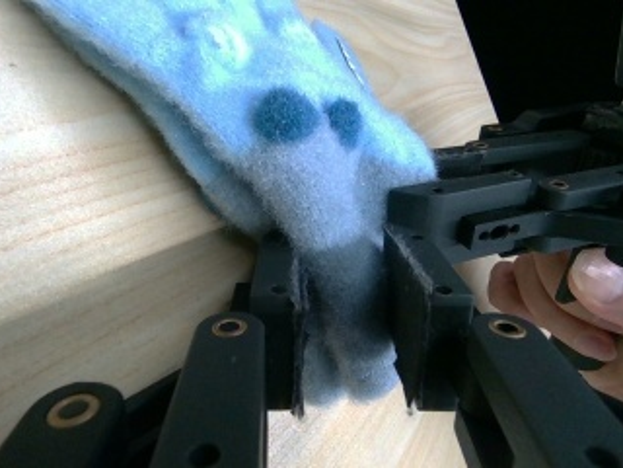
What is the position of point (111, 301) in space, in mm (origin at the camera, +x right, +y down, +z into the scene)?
(-38, 13, 80)

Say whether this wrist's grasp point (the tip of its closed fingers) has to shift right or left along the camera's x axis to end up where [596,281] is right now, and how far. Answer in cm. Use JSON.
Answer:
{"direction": "right", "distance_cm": 7.9}

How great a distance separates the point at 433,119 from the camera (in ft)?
0.81

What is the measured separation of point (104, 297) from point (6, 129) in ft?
0.11

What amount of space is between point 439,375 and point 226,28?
0.09m

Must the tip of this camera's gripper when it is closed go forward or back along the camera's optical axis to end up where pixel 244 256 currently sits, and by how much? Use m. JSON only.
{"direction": "back", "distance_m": 0.018}

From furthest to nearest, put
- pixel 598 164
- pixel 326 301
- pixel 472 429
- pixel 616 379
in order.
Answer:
pixel 616 379, pixel 598 164, pixel 326 301, pixel 472 429

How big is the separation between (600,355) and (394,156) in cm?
14.7

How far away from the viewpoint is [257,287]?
75 mm

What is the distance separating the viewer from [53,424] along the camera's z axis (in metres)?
0.05

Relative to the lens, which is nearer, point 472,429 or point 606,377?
point 472,429

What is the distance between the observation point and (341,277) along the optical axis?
9.1 cm

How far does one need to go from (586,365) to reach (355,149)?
6.71 inches

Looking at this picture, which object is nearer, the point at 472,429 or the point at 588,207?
the point at 472,429

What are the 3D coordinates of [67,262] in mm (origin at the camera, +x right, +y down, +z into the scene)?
(-44, 5, 75)

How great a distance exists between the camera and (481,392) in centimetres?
6.6

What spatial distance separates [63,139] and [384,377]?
0.273ft

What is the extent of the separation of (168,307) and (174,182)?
2.9 centimetres

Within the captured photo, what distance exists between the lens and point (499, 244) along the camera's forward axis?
0.394 feet

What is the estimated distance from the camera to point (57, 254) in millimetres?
74

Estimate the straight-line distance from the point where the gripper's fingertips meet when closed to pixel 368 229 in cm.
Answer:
1.8

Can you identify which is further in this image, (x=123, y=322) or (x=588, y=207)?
(x=588, y=207)

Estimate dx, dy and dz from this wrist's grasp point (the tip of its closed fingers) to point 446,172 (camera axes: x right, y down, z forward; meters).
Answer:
(0.035, -0.027, 0.023)

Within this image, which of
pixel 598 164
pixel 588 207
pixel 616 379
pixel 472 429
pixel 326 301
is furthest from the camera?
pixel 616 379

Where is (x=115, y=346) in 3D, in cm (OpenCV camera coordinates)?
(-3.7, 2.1, 7.8)

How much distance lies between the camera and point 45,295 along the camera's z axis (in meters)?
0.07

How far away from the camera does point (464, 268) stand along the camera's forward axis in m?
0.23
